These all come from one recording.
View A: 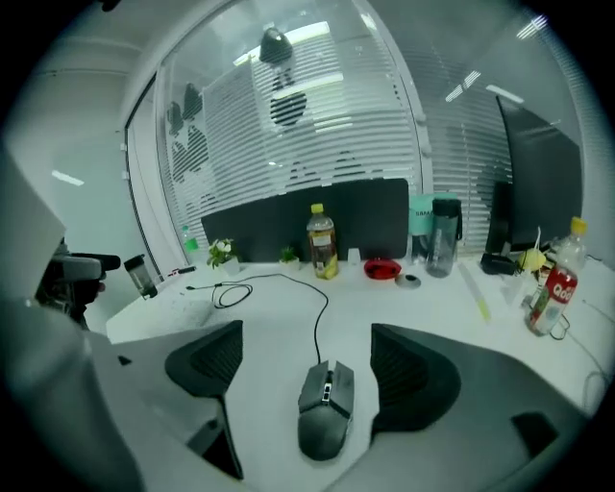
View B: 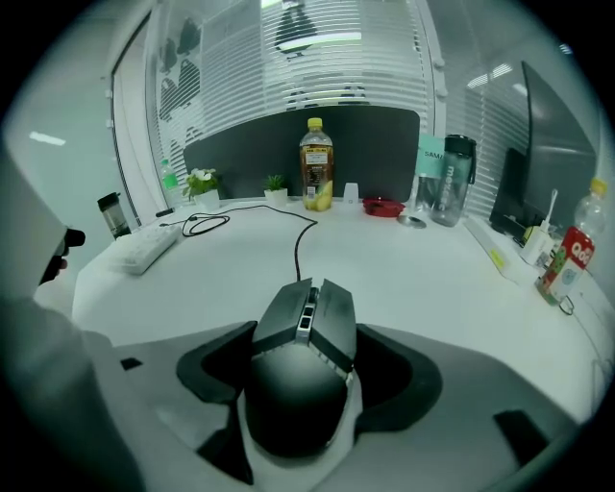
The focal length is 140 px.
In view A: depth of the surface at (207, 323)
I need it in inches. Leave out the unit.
11.5
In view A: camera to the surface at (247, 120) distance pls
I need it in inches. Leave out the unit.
16.6
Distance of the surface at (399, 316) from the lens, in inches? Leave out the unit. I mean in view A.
9.2
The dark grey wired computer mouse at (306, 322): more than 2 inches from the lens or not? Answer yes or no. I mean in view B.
yes
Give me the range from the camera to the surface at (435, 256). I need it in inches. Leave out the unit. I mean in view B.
6.9
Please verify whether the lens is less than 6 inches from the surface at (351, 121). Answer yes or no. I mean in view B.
no
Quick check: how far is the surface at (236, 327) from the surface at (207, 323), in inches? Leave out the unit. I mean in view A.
12.9
